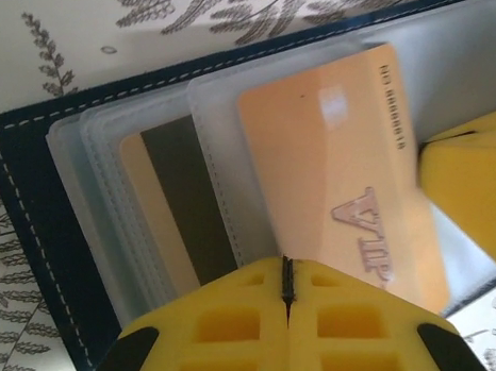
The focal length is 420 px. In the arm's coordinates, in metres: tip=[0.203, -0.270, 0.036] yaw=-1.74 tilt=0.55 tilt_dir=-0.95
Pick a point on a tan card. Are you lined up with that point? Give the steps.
Tan card: pixel (329, 131)
Going straight down, the gripper lands at: (264, 258)
Gap right in the image ~ 0.018 m
Gap up in the image ~ 0.032 m
Image right, in the arm's axes = (cos(yaw), sin(yaw)) = (cos(-1.74), sin(-1.74)) = (-0.168, -0.986)
Image up, in the arm's axes = (-sin(yaw), cos(yaw)) = (0.986, -0.168)
Move = gap right * image right + gap up * image up = 0.018 * (-0.168, -0.986) + 0.032 * (0.986, -0.168) = (0.029, -0.023) m
Goal = tip + move = (0.203, -0.270) + (0.029, -0.023) = (0.232, -0.293) m
Length of the move = sqrt(0.029**2 + (-0.023)**2) = 0.037 m
Lined up (within 0.02 m)? 0.037 >= 0.02, so no
